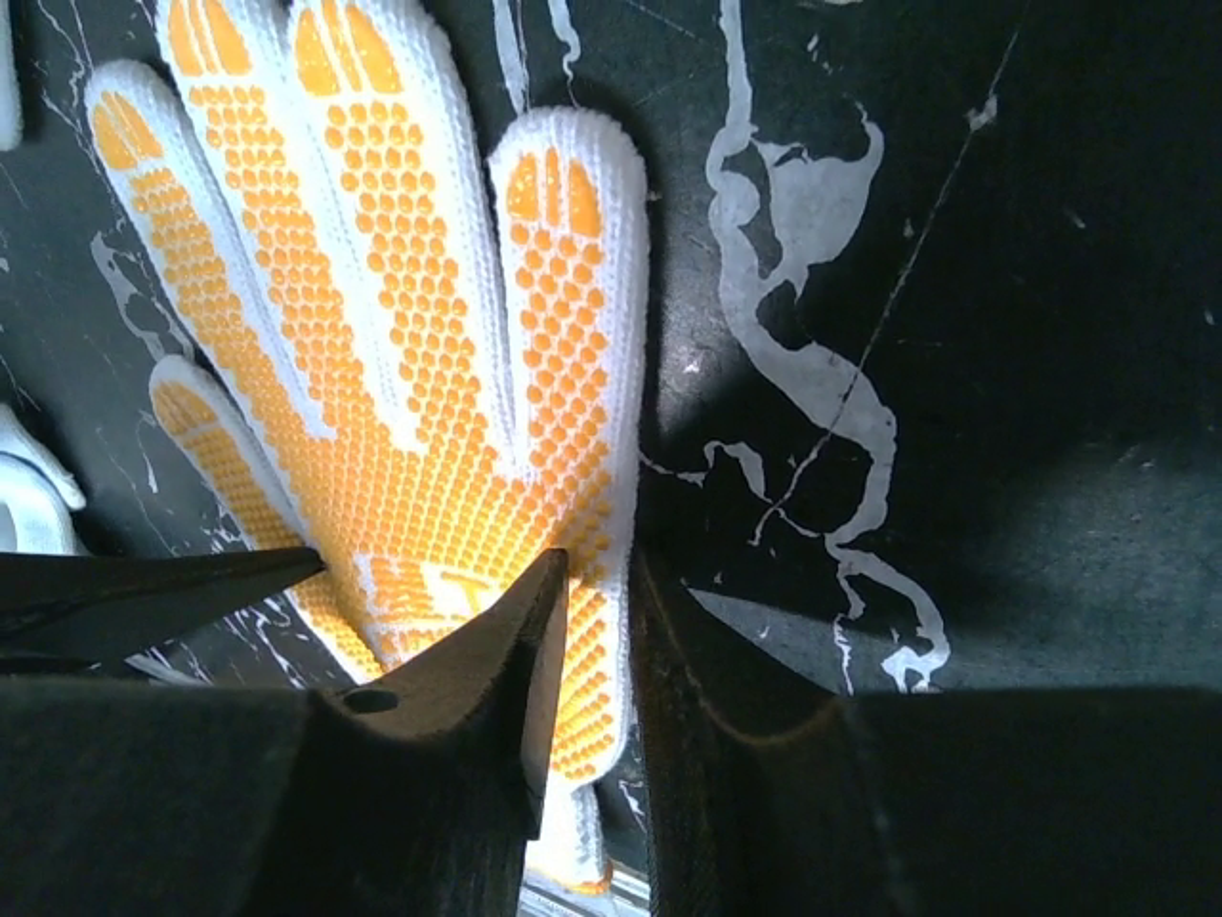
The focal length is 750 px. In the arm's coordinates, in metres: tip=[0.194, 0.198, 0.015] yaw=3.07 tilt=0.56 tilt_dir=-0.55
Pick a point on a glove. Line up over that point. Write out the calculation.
Glove: pixel (426, 425)
Spot straight below the gripper: (599, 565)
Gap right in the image: about -0.039 m
Gap up in the image: about 0.022 m
Image right, in the arm's axes = (cos(yaw), sin(yaw)) = (cos(3.07), sin(3.07)) = (-0.997, 0.072)
Image up, in the arm's axes = (-sin(yaw), cos(yaw)) = (-0.072, -0.997)
Move = gap right * image right + gap up * image up = -0.039 * (-0.997, 0.072) + 0.022 * (-0.072, -0.997) = (0.037, -0.025) m
Target = tip + move = (0.194, 0.198) + (0.037, -0.025) = (0.231, 0.173) m
Length of the move = sqrt(0.037^2 + (-0.025)^2) = 0.045 m
Lined up before the move (within 0.02 m)? 0.045 >= 0.02, so no
